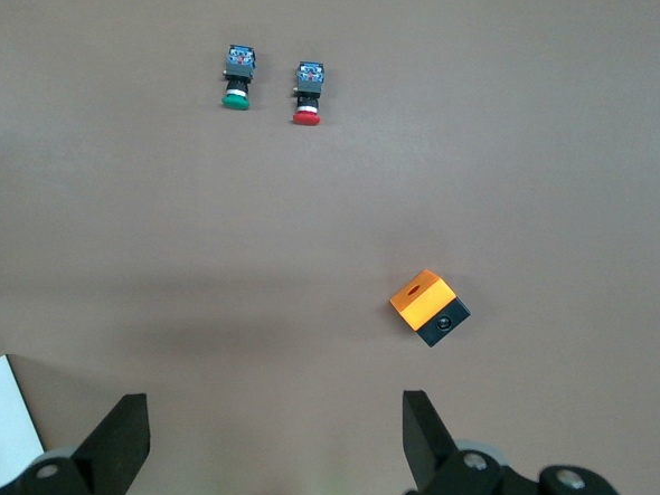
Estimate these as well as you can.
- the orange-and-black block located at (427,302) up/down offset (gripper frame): down 2.6 inches
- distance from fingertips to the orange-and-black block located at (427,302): 17.5 inches
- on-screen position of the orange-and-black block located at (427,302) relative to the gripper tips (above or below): above
